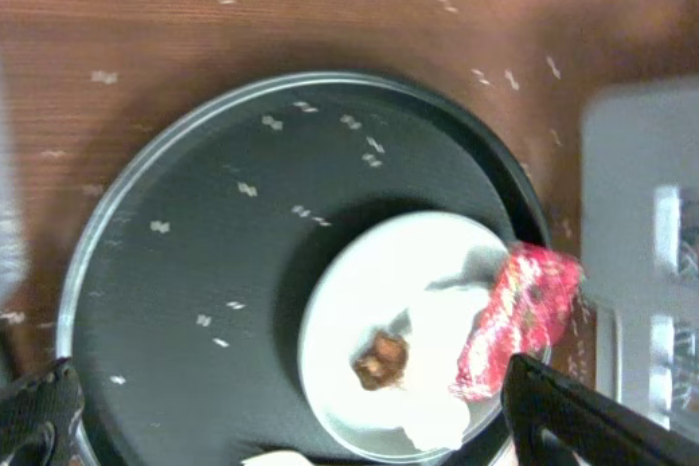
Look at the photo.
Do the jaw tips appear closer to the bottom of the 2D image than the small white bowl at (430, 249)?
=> Yes.
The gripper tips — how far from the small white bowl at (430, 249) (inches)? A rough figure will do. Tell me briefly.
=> Estimated at 10 in.
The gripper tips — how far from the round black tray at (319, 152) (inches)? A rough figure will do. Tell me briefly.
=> Estimated at 9 in.
